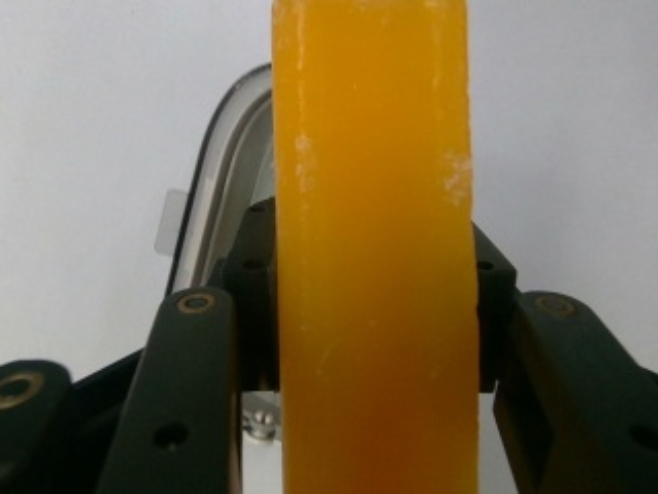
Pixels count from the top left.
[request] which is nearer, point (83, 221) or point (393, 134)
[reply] point (393, 134)
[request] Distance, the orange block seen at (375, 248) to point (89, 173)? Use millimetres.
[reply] 185 millimetres
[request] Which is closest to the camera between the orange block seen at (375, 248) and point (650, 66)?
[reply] the orange block seen at (375, 248)
